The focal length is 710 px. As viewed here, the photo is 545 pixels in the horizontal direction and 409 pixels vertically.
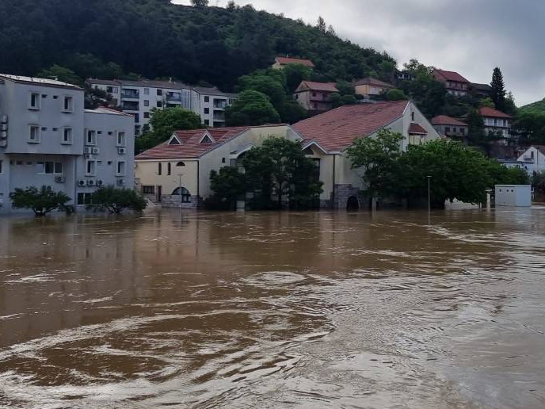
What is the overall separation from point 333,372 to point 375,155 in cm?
4666

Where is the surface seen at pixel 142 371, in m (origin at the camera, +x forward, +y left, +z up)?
(8.67, 1.52, -1.94)

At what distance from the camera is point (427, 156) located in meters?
54.5

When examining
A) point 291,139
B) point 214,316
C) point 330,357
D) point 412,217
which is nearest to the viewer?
point 330,357

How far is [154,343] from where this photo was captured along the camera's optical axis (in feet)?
32.9

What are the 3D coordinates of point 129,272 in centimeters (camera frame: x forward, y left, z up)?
(1752, 342, -160)

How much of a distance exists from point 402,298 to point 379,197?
42503 millimetres

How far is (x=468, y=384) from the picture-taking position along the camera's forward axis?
8094 millimetres

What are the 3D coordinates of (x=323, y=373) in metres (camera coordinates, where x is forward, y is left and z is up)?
(8.61, -0.61, -1.98)

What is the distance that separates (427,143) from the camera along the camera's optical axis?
56615mm

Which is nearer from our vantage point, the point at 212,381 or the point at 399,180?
the point at 212,381

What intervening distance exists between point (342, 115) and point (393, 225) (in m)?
30.9

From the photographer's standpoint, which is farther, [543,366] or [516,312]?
[516,312]

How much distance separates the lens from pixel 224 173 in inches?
2042

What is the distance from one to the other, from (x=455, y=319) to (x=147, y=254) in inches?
485

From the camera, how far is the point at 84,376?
8.46 m

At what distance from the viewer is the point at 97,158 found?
165 ft

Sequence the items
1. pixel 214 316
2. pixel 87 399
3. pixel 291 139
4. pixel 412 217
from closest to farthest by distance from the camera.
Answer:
1. pixel 87 399
2. pixel 214 316
3. pixel 412 217
4. pixel 291 139

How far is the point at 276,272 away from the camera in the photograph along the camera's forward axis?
17634 millimetres

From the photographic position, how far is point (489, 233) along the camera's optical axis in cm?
3138

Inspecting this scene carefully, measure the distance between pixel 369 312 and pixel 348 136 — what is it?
47.5m

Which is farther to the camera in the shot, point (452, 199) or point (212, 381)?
point (452, 199)

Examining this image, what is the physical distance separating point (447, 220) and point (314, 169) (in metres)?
14.5
